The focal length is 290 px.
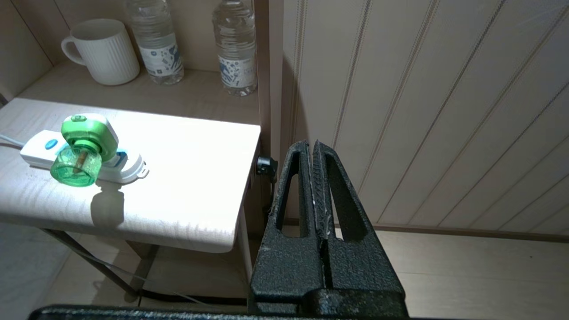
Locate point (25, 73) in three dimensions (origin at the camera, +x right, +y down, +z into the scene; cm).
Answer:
(-49.1, -16.1, 52.6)

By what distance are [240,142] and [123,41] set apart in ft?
0.97

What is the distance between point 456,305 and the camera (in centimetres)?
99.3

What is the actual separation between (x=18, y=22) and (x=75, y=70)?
10.6cm

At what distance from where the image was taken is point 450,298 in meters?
1.01

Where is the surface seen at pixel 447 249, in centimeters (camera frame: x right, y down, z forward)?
(63.1, 35.7, 112.3)

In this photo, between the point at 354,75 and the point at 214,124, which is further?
the point at 354,75

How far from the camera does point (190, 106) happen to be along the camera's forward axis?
51.4cm

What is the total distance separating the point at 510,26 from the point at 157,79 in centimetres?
65.9

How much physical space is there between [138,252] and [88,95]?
692mm

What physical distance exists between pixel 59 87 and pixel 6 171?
0.20 meters

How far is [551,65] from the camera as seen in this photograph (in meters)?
0.56

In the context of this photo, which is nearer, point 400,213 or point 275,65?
point 275,65

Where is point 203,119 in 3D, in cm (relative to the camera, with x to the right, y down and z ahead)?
(-14.5, -6.9, 49.3)

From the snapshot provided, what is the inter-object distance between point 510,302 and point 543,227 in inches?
11.84

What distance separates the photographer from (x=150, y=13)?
456 millimetres

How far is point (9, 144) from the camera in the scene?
17.39 inches

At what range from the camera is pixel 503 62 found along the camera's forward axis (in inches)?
22.37

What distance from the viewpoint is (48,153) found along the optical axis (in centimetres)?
39.5

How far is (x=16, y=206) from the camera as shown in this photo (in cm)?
38.3

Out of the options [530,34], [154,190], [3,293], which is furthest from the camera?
[3,293]

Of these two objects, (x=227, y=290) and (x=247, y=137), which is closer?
(x=247, y=137)

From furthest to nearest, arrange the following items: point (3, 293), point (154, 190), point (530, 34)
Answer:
point (3, 293)
point (530, 34)
point (154, 190)
